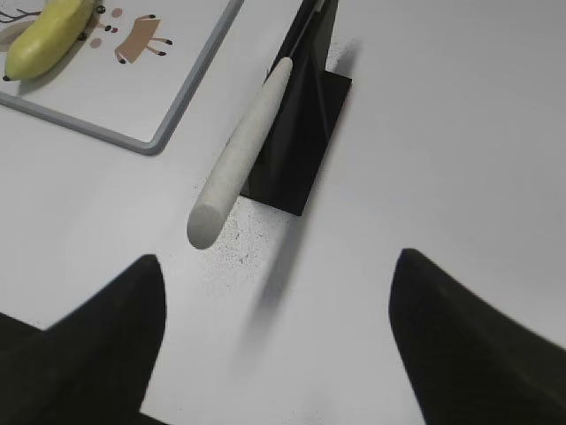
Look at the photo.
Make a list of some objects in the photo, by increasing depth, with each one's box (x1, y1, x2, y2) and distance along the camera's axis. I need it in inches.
1. white cylindrical stick: [187, 58, 293, 249], 8.8 in
2. black metal stand: [241, 0, 351, 215], 15.1 in
3. yellow banana: [4, 0, 96, 81], 15.7 in
4. white tray: [0, 0, 243, 155], 16.6 in

